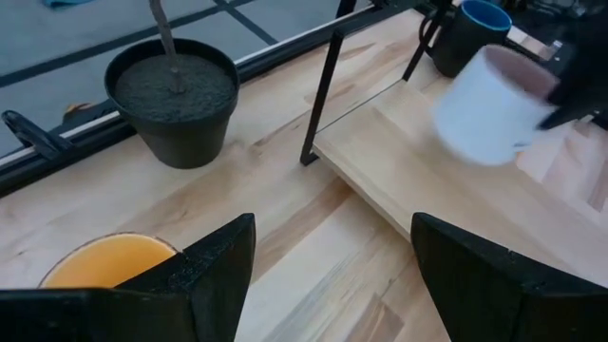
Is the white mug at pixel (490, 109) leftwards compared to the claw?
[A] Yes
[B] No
[B]
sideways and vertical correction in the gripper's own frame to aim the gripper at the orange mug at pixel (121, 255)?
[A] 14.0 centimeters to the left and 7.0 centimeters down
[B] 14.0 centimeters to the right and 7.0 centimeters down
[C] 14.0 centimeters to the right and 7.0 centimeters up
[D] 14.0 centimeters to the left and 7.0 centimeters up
[A]
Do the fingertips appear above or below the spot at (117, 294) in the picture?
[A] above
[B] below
[A]
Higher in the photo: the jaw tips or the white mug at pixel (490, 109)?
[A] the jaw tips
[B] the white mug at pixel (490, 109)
[B]
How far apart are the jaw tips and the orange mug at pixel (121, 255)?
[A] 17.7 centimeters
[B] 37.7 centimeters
[A]
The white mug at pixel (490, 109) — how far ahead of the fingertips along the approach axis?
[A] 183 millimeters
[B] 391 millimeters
[A]
